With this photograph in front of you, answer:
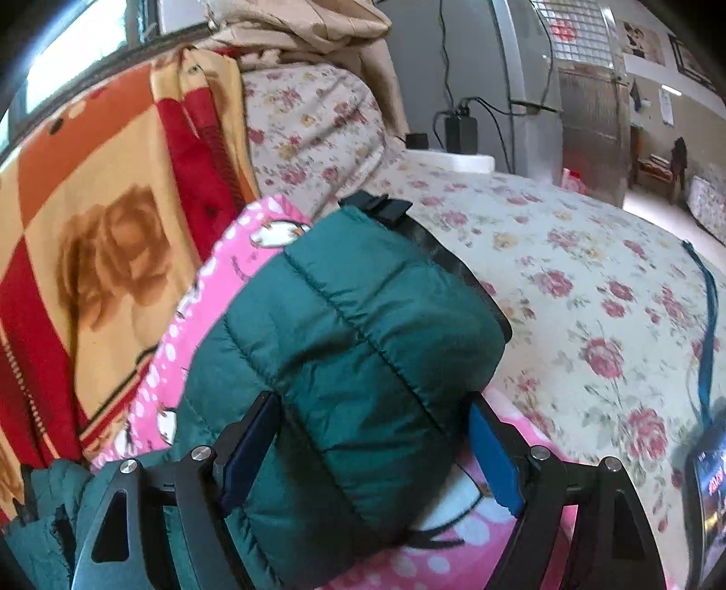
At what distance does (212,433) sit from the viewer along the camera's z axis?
0.12 m

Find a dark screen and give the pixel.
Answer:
(708, 494)

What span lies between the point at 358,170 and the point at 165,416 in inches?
15.33

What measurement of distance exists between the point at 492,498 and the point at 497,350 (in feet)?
0.19

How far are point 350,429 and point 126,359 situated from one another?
28.5 cm

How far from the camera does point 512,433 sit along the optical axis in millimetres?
78

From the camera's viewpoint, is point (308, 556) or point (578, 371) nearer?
point (308, 556)

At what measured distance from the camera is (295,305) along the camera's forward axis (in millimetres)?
110

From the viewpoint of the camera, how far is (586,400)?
0.344 feet

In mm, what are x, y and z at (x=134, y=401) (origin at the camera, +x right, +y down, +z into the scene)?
(-225, 78, 195)

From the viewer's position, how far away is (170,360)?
197 millimetres

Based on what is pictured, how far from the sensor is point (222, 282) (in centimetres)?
18.6

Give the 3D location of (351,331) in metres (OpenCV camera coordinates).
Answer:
(-0.005, 0.003, 0.100)

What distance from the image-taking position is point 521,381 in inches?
5.01

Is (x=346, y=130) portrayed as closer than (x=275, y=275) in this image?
No

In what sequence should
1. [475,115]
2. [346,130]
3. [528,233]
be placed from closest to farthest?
[528,233], [346,130], [475,115]

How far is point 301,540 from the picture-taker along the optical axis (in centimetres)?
8.1

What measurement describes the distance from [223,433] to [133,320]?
0.25m
